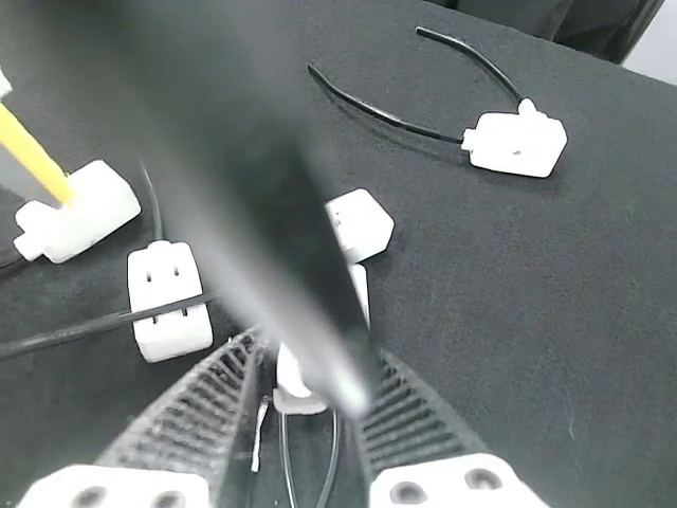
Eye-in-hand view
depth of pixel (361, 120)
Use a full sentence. From the lens, pixel (361, 120) is about 28.9 centimetres away.
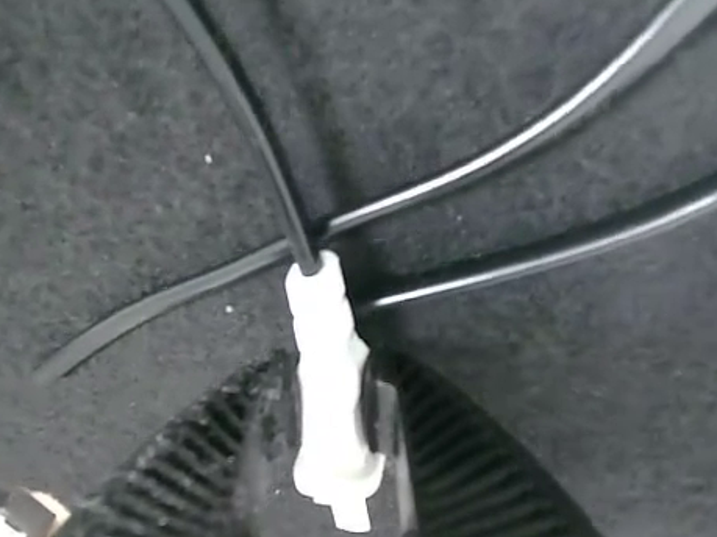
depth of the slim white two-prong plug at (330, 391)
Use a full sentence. From the lens, the slim white two-prong plug at (330, 391) is about 11.7 centimetres away.
